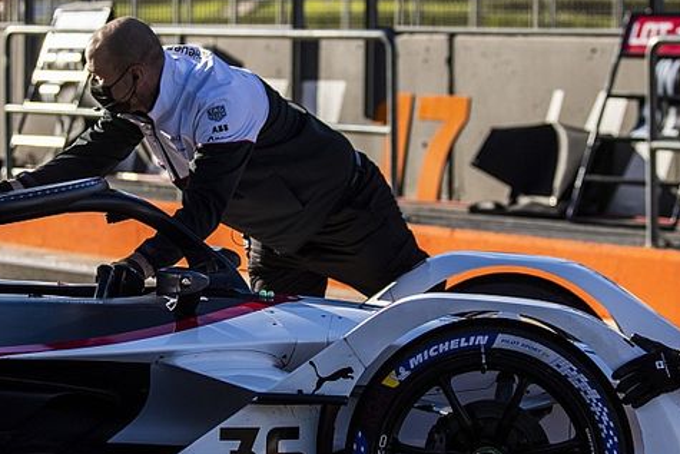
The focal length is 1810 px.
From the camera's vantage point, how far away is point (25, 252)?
13.0 metres

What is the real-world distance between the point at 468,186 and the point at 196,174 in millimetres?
7891

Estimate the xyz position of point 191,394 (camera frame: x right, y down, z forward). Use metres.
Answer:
(-0.43, 0.48, 5.19)

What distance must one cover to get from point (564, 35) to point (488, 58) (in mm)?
631

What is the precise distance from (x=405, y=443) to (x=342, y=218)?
1570mm

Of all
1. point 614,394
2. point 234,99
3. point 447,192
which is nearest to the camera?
point 614,394

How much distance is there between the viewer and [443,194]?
13.9 metres

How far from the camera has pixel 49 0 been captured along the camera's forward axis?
17.9m

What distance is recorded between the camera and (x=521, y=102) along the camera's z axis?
13.8m

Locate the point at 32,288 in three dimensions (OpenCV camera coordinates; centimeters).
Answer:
(-100, 20, 589)

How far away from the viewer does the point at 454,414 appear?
5.04m

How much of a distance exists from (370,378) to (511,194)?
837 cm

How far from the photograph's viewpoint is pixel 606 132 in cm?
1332

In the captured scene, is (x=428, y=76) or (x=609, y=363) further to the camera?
(x=428, y=76)

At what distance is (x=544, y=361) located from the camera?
4.99 m

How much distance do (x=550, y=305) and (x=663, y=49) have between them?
805 cm

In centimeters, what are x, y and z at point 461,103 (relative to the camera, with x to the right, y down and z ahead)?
(94, -95, 1405)

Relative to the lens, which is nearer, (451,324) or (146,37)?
(451,324)

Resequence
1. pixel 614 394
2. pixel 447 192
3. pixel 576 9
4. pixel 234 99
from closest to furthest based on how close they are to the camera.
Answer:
pixel 614 394 → pixel 234 99 → pixel 447 192 → pixel 576 9

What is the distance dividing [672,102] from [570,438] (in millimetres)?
8233

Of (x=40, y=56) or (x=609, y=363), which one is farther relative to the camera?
(x=40, y=56)

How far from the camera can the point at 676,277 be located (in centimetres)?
997

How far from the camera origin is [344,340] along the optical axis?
512 cm
